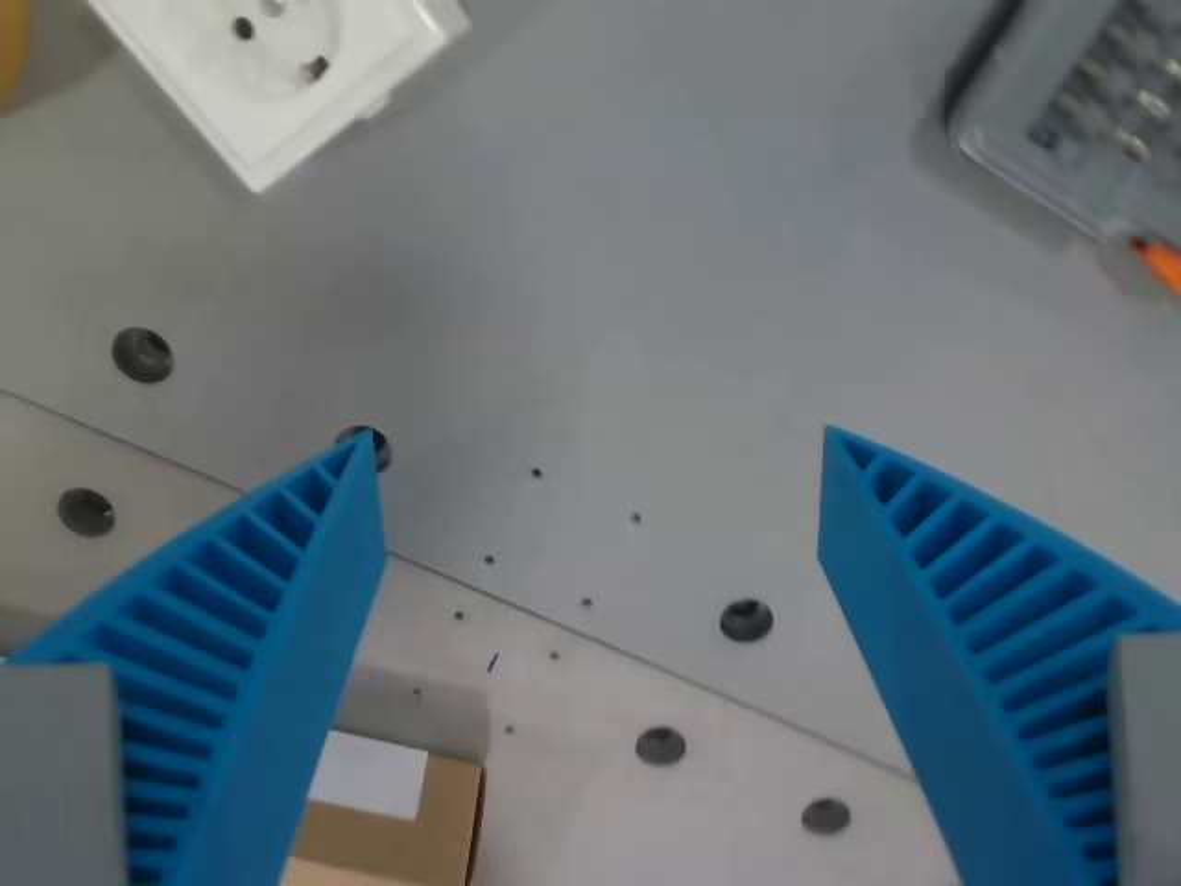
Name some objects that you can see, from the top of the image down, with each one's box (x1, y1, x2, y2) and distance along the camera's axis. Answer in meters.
1. white power socket: [90, 0, 471, 192]; 0.266 m
2. gray plastic case: [948, 0, 1181, 244]; 0.294 m
3. cardboard box: [282, 733, 485, 886]; 0.369 m

